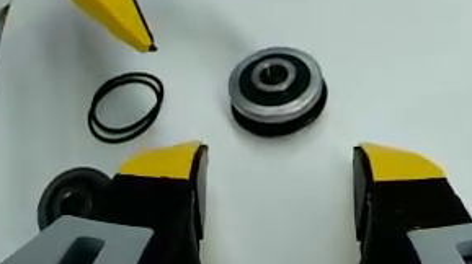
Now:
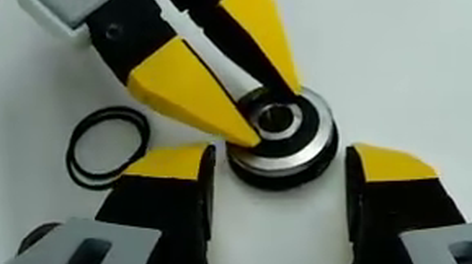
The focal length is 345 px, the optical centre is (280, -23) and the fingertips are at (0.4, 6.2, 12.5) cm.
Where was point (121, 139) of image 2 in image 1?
[138, 99]
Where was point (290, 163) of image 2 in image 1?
[285, 110]
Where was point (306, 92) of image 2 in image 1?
[300, 54]
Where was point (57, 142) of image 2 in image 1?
[80, 105]
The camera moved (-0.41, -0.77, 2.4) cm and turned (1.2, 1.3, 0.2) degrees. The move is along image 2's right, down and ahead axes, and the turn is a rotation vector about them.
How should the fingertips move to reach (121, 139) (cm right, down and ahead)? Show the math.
Match in image 1: (138, 99)
Lens distortion: too large to triangulate
Depth ≈ 13.6 cm
Right of the camera ≈ -7.4 cm
Down from the camera ≈ 7.6 cm
Offset = (right, down, depth) − fingertips = (-7.4, 7.6, 13.6) − (0.4, 6.2, 12.5) = (-7.8, 1.4, 1.1) cm
Between the fingers? no
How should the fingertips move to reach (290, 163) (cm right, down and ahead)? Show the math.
Match in image 1: (285, 110)
Lens distortion: too large to triangulate
Depth ≈ 10.5 cm
Right of the camera ≈ 0.4 cm
Down from the camera ≈ 6.3 cm
Offset = (right, down, depth) − fingertips = (0.4, 6.3, 10.5) − (0.4, 6.2, 12.5) = (0.0, 0.1, -2.0) cm
Between the fingers? yes
